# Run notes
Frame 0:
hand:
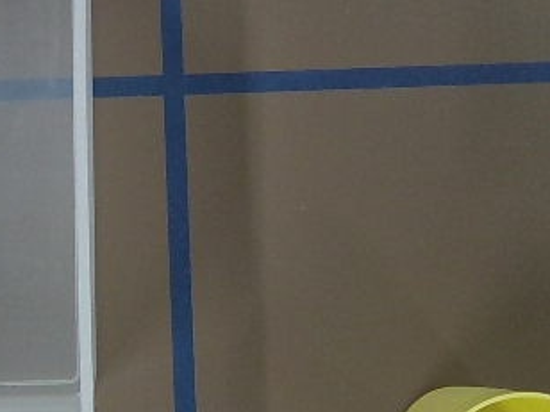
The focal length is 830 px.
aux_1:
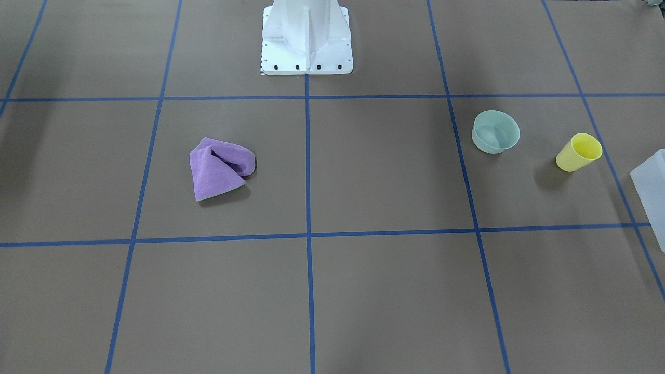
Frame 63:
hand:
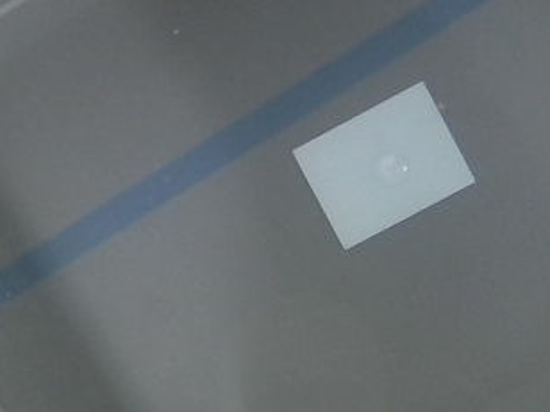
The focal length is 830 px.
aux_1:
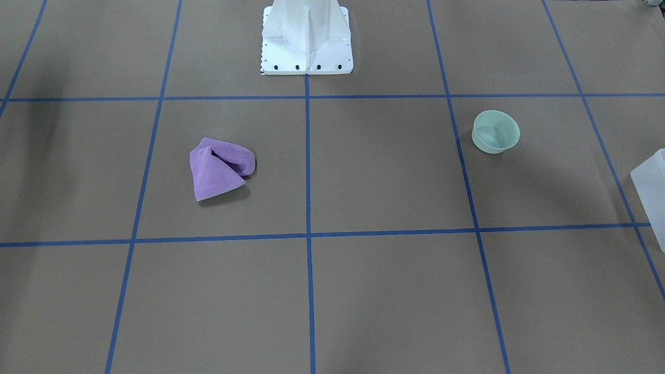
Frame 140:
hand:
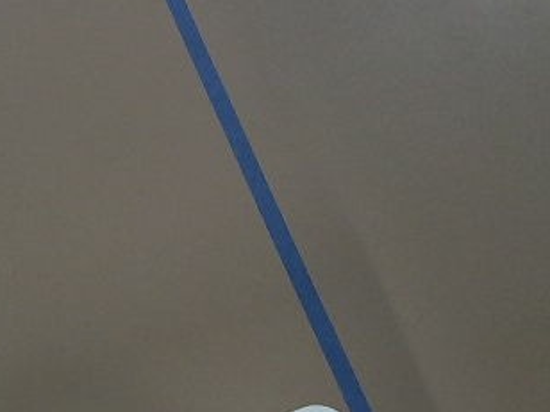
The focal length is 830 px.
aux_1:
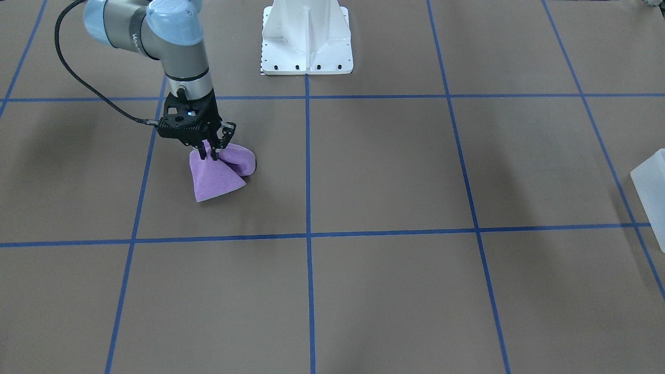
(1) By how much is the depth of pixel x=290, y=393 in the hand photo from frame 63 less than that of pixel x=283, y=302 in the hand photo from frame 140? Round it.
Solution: 16 centimetres
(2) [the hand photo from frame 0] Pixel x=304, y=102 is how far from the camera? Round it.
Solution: 40 centimetres
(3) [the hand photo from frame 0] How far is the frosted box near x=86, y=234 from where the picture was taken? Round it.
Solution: 29 centimetres
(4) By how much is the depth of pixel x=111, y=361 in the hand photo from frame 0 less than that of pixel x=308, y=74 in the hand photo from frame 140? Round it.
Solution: 8 centimetres
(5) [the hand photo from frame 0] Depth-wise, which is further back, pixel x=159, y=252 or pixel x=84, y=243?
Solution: Pixel x=159, y=252
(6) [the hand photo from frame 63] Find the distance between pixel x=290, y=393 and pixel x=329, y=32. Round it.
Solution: 11 centimetres
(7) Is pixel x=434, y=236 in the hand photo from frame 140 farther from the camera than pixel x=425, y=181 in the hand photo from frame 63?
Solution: Yes
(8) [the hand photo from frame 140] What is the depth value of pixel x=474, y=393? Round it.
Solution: 42 centimetres
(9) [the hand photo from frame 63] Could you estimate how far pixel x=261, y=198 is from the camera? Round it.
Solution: 26 centimetres
